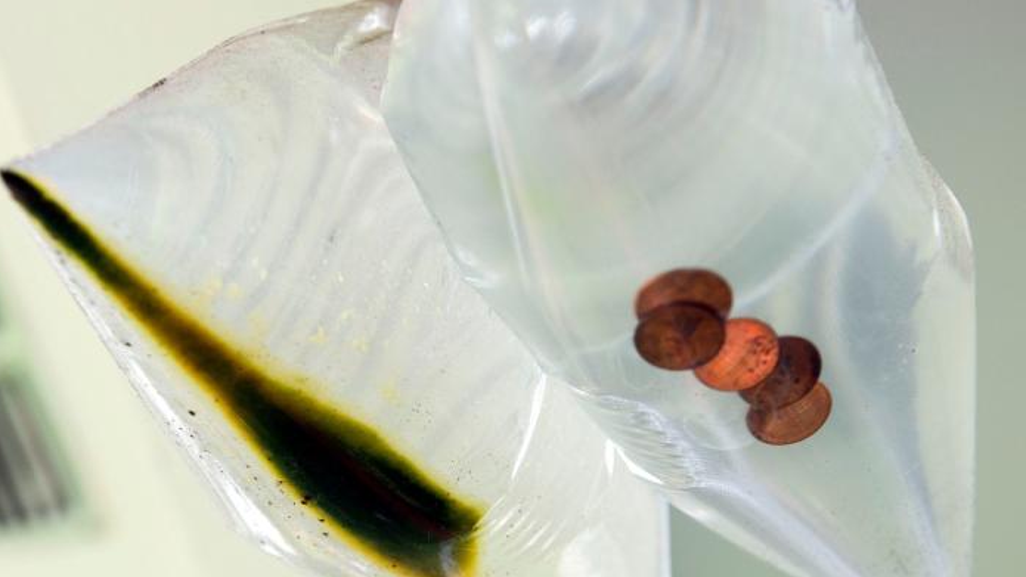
Prompt: Could you tell me how far apart the green sediment at <285, 424> and the wrinkled plastic at <725, 166> really are?
Response: 119 millimeters

Prompt: Let me know the depth of the green sediment at <285, 424>.
Response: 404 millimeters

Prompt: What's the z-distance of the spot at <542, 0> from the camera?
Response: 333 millimeters

Prompt: Can you tell how far the spot at <479, 31> is from the camera?
Response: 337 millimeters

Prompt: 500 millimeters — is the spot at <98, 257> closer than that to the camera? Yes or no?
Response: yes

Prompt: What depth would a depth sensor at the camera report for the copper penny at <684, 291>?
Response: 354 millimeters

Prompt: please estimate depth for the wrinkled plastic at <725, 166>
Response: 344 millimeters

Prompt: I'm wondering how far the copper penny at <684, 291> is from the spot at <98, 257>.
Response: 123 millimeters

